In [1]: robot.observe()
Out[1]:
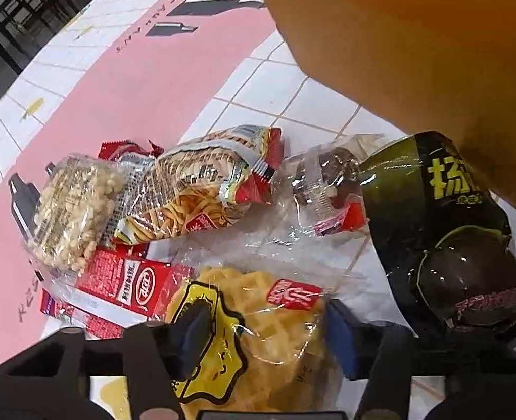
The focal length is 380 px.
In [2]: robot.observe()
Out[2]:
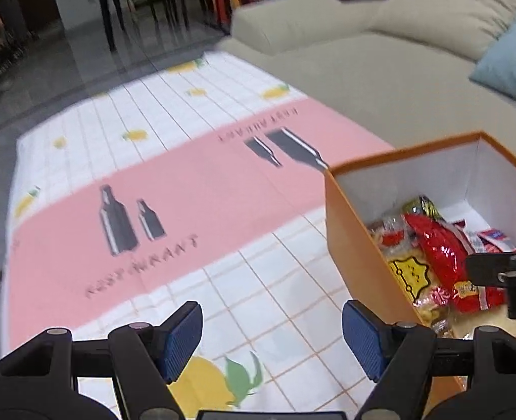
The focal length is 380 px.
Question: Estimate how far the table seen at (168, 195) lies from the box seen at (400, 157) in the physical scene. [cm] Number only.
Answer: 34.3

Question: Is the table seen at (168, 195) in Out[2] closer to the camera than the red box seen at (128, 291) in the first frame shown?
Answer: Nope

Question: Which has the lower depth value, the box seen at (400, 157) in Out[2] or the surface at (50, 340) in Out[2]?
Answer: surface at (50, 340) in Out[2]

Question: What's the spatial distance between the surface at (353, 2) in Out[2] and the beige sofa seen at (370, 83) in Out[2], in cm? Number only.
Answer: 54.8

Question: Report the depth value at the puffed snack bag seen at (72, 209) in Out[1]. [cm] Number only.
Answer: 22.9

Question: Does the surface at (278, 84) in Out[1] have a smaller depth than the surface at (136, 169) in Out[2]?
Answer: Yep

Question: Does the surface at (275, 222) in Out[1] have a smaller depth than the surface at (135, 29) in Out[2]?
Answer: Yep

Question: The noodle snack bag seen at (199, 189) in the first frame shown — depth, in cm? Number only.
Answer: 18.5

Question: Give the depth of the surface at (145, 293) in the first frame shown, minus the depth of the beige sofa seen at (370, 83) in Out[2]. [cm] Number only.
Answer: -54.2

